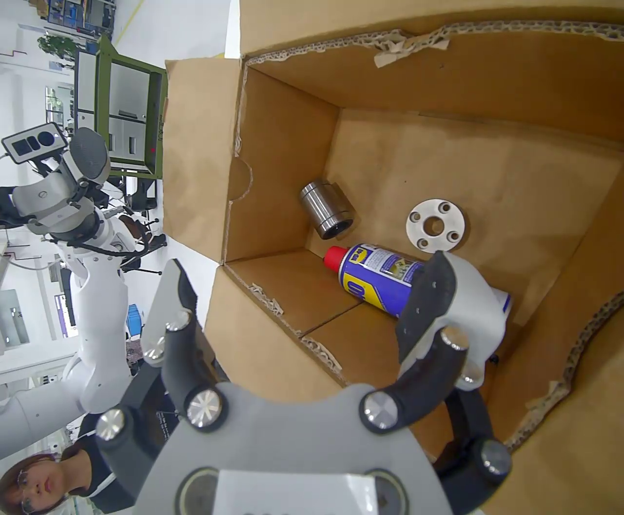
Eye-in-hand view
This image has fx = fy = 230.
distance from camera to the point at (282, 346)?
(1) 463 millimeters
(2) 223 millimeters
(3) 962 millimeters
2
Depth-wise, the point at (347, 79) or the point at (424, 56): which comes first?
(1) the point at (424, 56)
(2) the point at (347, 79)
1
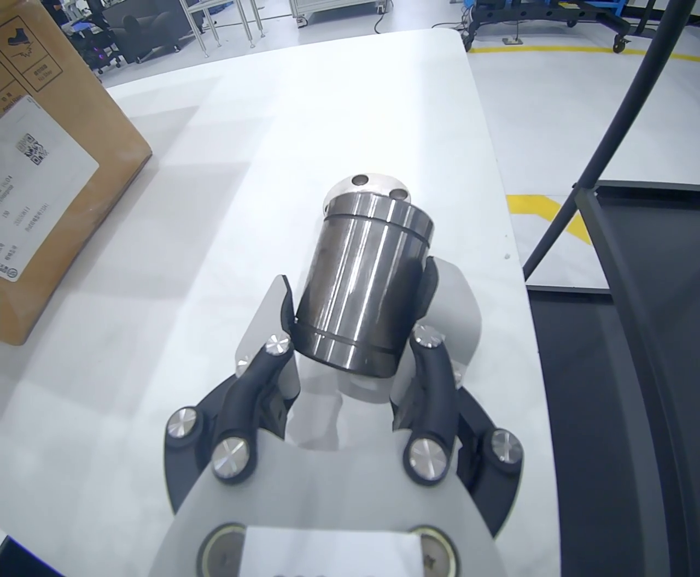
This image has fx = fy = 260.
distance from camera to the point at (158, 496)?
(1) 222 millimeters
(2) 128 millimeters
(3) 74 millimeters
(4) 43 millimeters
2
Depth-wise, the point at (221, 223) or the point at (115, 177): which comes first?
(1) the point at (221, 223)
(2) the point at (115, 177)
1
